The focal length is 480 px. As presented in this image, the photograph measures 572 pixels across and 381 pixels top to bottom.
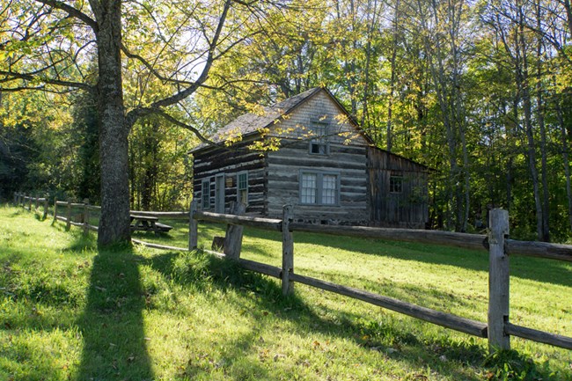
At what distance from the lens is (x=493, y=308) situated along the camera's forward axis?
4.96 metres

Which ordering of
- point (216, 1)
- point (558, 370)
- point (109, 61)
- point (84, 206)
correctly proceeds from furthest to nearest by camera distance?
1. point (84, 206)
2. point (216, 1)
3. point (109, 61)
4. point (558, 370)

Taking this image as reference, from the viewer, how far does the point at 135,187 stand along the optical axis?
146 feet

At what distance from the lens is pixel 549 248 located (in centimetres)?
454

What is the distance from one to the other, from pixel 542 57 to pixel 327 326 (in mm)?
21857

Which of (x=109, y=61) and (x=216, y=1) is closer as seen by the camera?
(x=109, y=61)

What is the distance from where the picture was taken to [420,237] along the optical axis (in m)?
5.79

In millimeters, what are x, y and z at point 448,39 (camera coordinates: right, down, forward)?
(8689, -8100, 25922)

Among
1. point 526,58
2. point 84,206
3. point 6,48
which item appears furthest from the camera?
point 526,58

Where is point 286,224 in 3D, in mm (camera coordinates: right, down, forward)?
(7, 531, 7488)

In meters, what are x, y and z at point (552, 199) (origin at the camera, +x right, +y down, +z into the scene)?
(19.80, 0.65, 36.03)

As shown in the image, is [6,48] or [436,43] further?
[436,43]

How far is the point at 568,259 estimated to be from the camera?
4363mm

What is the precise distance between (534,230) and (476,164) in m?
13.7

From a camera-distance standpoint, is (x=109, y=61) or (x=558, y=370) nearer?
(x=558, y=370)

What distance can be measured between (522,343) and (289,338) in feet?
9.63

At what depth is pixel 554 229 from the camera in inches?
1400

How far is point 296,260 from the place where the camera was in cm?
1298

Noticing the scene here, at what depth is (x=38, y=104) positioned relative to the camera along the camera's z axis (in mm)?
15812

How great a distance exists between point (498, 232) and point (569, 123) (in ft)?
86.8

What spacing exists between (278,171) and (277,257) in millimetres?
11156

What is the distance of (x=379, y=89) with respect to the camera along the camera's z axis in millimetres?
35844

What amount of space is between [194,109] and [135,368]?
45.3 feet
